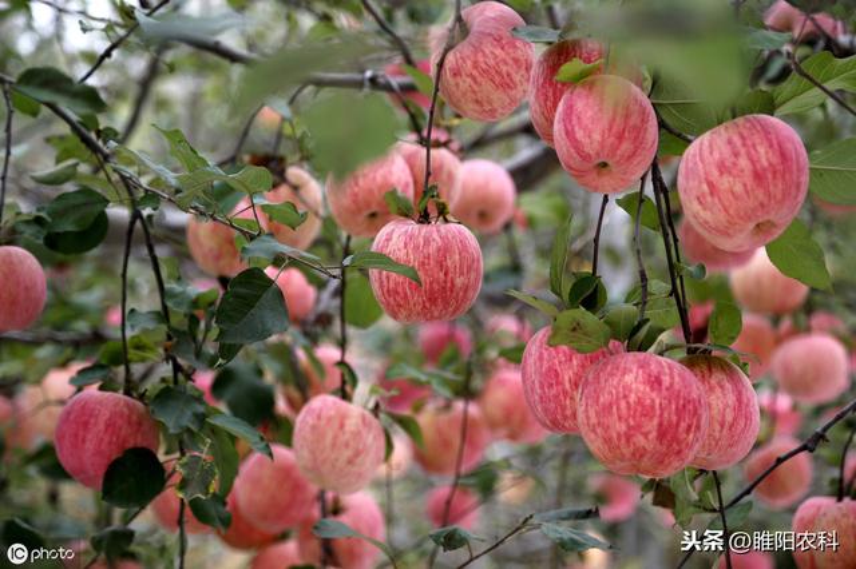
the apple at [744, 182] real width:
8 centimeters
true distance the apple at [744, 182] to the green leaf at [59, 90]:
49 centimeters
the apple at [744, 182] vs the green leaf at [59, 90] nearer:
the apple
